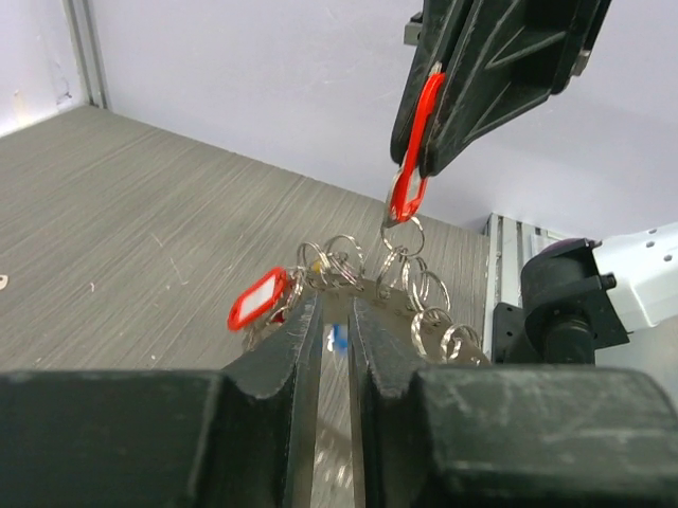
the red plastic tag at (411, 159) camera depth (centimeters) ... 12.9
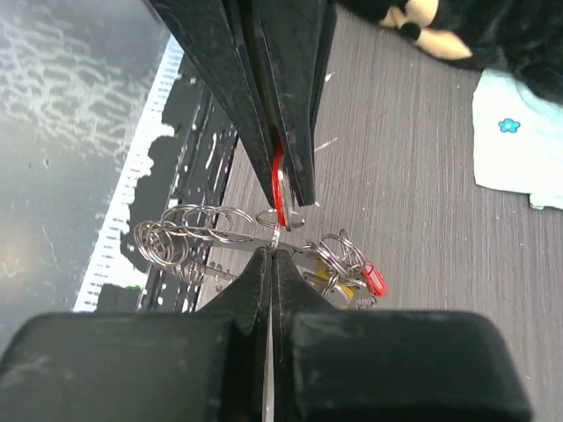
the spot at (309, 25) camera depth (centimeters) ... 8.7
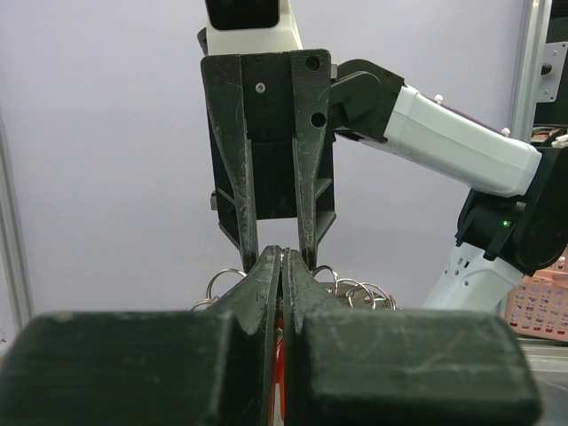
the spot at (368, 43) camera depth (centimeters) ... 63.9
